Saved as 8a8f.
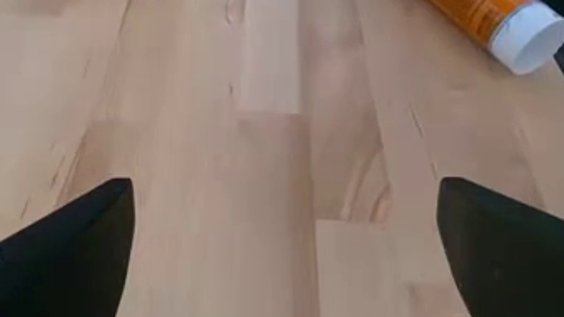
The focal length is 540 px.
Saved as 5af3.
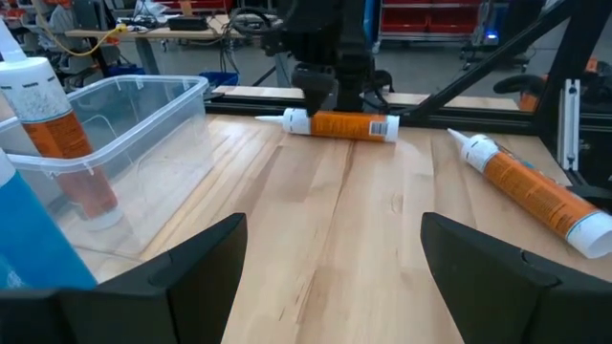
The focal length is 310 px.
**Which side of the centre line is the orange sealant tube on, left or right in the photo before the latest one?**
right

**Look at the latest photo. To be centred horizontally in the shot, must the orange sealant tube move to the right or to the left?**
left

